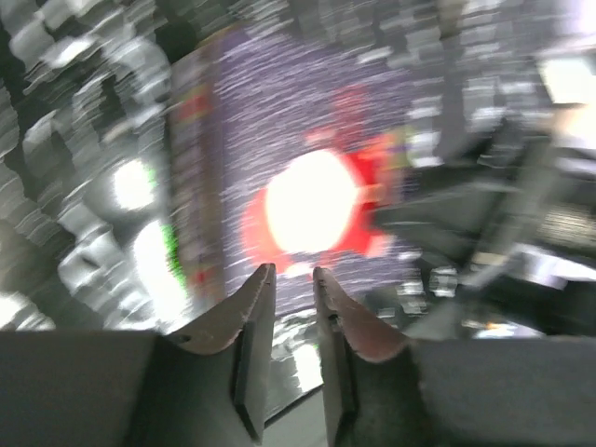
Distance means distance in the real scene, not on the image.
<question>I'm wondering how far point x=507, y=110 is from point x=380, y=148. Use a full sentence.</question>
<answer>The 3D distance between point x=380, y=148 and point x=507, y=110 comes to 32 cm.</answer>
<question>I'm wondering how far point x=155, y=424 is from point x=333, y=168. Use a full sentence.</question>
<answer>The 3D distance between point x=333, y=168 and point x=155, y=424 comes to 22 cm.</answer>
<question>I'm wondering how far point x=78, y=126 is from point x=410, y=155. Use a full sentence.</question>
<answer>The 3D distance between point x=410, y=155 and point x=78, y=126 comes to 23 cm.</answer>
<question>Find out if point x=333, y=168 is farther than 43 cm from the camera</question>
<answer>nope</answer>
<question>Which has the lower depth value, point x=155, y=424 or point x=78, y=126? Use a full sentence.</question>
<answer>In the comparison between point x=155, y=424 and point x=78, y=126, the closer to the camera is point x=155, y=424.</answer>
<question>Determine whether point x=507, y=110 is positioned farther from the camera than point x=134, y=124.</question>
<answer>yep</answer>
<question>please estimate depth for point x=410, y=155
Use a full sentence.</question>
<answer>The camera sees point x=410, y=155 at a depth of 28 cm.</answer>
